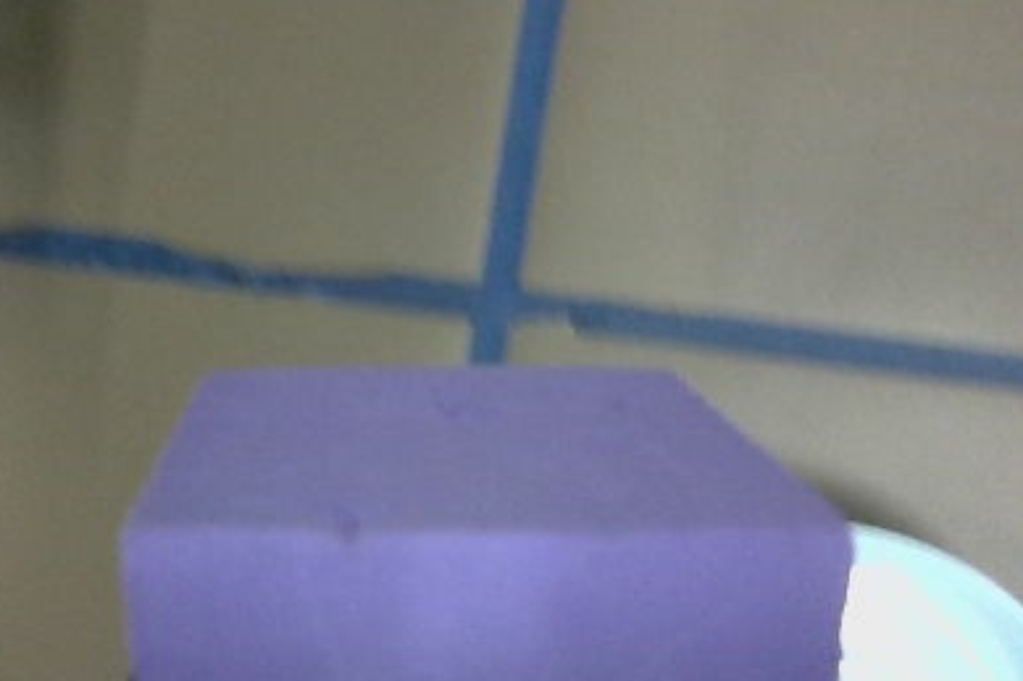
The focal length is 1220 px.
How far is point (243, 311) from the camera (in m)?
0.296
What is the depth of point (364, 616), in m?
0.099
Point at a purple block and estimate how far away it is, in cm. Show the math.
Location: (458, 611)
Endpoints: (130, 611), (840, 611)
Span in pixels = 840 - 130 = 710 px
Physical span: about 5.8 cm
Depth = focal length * physical span / span in pixels = 1220 * 5.8 / 710 = 10.0 cm
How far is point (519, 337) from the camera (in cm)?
30.2
